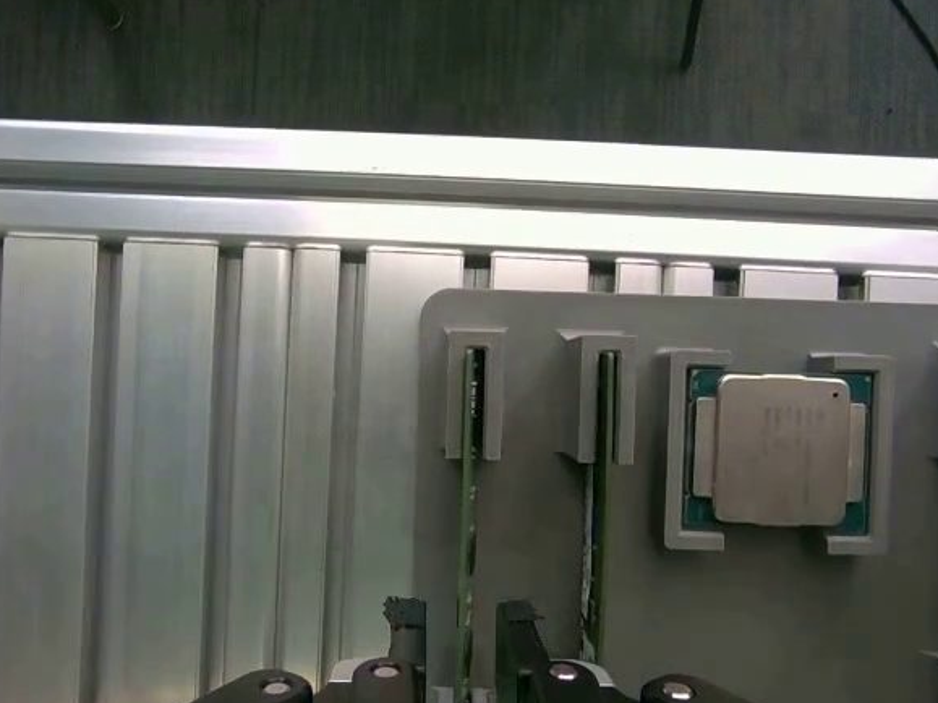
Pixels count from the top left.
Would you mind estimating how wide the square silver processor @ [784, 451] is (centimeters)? It measures about 4.0 centimeters.
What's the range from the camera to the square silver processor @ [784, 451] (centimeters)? It's roughly 18.1 centimeters from the lens.
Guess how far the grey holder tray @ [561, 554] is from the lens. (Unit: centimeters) Roughly 19.5 centimeters from the viewpoint.
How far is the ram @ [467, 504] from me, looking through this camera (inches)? The depth is 6.9 inches.
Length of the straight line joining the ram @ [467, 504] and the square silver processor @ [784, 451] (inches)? It's about 3.6 inches.
